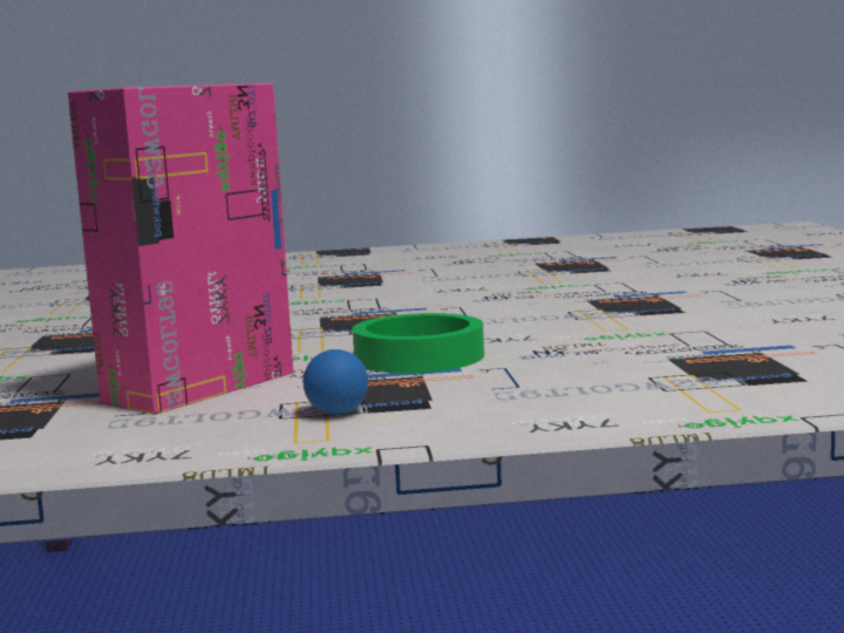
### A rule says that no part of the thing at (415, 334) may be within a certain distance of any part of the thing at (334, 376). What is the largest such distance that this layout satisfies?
8 cm

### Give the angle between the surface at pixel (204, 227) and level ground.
90°

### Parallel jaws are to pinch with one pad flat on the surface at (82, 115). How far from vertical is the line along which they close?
90°

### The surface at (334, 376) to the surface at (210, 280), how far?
12 cm

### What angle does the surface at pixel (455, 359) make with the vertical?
0°

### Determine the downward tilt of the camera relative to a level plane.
11°

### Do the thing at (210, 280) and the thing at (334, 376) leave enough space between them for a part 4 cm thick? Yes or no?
yes

